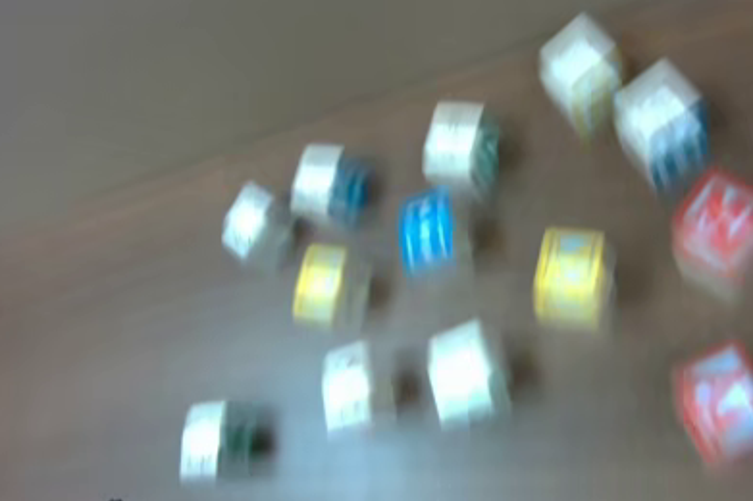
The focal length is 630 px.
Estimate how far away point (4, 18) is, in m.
0.335
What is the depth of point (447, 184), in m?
0.359
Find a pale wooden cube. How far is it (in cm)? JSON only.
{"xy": [580, 56], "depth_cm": 31.9}
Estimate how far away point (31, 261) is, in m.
0.562
